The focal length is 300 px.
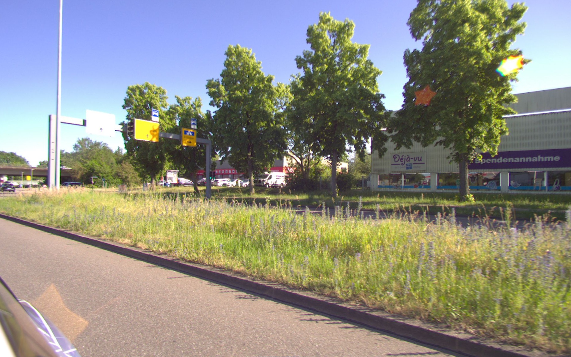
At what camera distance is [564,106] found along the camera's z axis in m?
24.5

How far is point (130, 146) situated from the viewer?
42211 mm

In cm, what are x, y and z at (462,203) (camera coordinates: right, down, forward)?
(1215, 171, 1993)

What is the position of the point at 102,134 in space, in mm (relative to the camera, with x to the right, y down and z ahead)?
(-13338, -3123, 22196)

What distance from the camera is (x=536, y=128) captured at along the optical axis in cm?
2501

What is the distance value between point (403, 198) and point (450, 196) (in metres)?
3.80

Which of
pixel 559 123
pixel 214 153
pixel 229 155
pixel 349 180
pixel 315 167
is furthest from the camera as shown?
pixel 315 167

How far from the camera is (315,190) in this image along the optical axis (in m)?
36.1

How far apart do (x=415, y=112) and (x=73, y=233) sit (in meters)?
21.6

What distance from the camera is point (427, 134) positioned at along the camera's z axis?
2450cm

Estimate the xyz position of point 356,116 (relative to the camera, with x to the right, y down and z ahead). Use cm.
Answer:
(562, -444, 2209)

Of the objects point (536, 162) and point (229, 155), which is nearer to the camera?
point (536, 162)

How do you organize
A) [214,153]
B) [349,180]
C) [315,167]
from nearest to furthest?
[349,180] → [214,153] → [315,167]

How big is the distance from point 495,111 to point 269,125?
18.4 m

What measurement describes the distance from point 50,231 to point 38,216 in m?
2.83

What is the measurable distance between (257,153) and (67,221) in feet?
69.7

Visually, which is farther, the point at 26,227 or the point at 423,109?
the point at 423,109

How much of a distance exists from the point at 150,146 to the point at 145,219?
35171 millimetres

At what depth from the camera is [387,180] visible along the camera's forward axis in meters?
33.0

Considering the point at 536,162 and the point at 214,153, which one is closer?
the point at 536,162

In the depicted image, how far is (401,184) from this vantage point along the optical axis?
3162cm

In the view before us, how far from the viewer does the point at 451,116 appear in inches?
733

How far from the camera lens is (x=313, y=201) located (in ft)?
76.1
